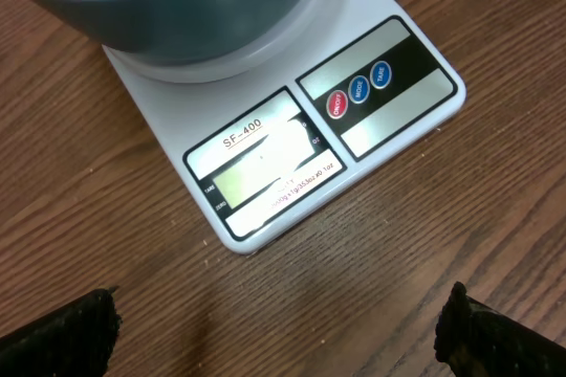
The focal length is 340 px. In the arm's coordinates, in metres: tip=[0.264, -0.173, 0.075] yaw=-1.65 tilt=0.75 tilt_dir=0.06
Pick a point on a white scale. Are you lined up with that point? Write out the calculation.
White scale: pixel (275, 134)
Going straight down, the gripper lands at: (302, 300)
Error right in the picture ≈ -0.013 m
Error up in the picture ≈ 0.083 m
Picture right, in the arm's axes = (cos(yaw), sin(yaw)) = (cos(-1.65), sin(-1.65)) = (-0.079, -0.997)
Picture up, in the arm's axes = (-sin(yaw), cos(yaw)) = (0.997, -0.079)
Move = error right · picture right + error up · picture up = -0.013 · (-0.079, -0.997) + 0.083 · (0.997, -0.079) = (0.084, 0.006) m
Goal = tip + move = (0.264, -0.173) + (0.084, 0.006) = (0.348, -0.167) m
Distance to move = √(0.084² + 0.006²) = 0.084 m
Lined up (within 0.02 m)? 0.084 ≥ 0.02, so no
